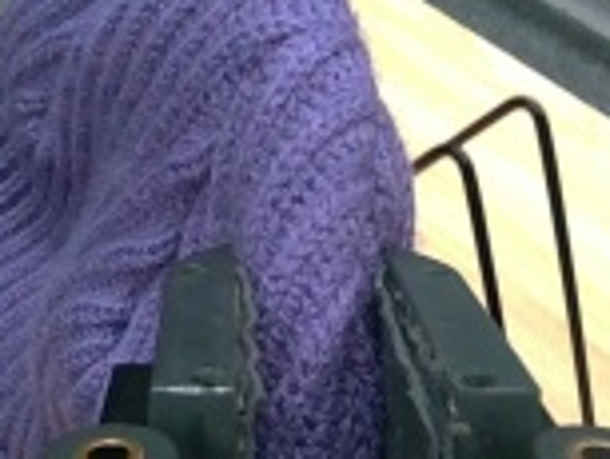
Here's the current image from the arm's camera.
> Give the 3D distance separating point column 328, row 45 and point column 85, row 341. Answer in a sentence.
A string stretched from point column 328, row 45 to point column 85, row 341 would measure 0.058 m.
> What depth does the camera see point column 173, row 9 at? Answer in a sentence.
The distance between the lens and point column 173, row 9 is 0.135 m.
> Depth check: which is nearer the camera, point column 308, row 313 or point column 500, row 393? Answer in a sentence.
Between point column 308, row 313 and point column 500, row 393, the lens is nearest to point column 500, row 393.
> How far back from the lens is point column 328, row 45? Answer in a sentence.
Along the camera's viewing axis, point column 328, row 45 is 0.124 m out.
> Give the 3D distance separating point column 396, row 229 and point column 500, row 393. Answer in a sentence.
A string stretched from point column 396, row 229 to point column 500, row 393 would measure 0.044 m.
